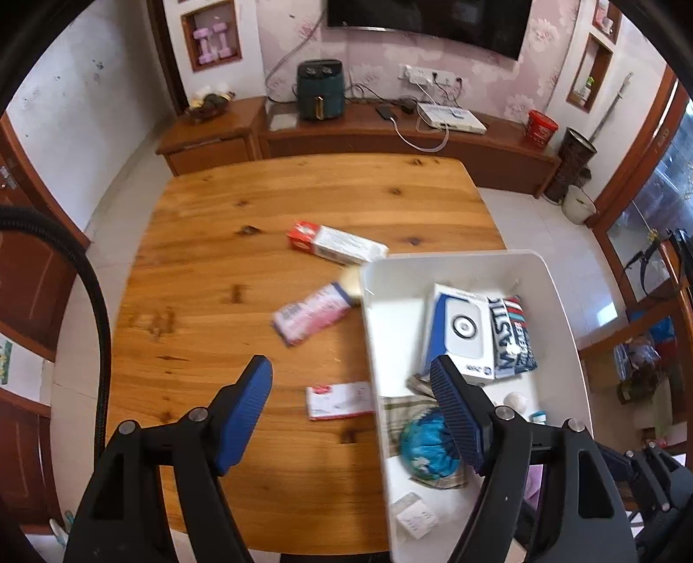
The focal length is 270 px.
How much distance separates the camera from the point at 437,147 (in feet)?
3.67

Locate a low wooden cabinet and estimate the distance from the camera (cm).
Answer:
[356,137], 112.1 cm

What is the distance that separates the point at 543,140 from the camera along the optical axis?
110.8 cm

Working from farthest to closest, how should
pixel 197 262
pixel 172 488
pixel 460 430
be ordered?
1. pixel 197 262
2. pixel 172 488
3. pixel 460 430

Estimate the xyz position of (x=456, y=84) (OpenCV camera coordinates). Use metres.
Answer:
(0.602, -1.095, 1.101)

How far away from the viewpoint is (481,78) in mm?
1025

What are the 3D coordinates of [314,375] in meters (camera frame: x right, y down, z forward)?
(-0.036, 0.105, 0.288)

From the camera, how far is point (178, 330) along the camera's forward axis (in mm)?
317

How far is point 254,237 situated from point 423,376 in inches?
12.13

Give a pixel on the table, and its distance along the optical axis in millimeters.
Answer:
(224, 243), 392 millimeters

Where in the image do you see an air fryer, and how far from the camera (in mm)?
[320, 88], 960 mm

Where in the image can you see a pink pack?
(309, 315)

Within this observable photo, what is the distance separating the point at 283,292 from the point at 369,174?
0.901 feet

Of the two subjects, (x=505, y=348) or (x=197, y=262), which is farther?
(x=197, y=262)

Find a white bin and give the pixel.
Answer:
(562, 303)

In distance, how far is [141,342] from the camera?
0.31 m

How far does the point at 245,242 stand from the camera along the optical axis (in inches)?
15.34

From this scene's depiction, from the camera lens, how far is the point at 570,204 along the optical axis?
1.26m

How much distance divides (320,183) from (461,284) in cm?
29.6

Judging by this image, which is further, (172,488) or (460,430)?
(172,488)

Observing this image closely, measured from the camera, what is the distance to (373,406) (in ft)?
0.84

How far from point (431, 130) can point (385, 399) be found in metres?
1.25
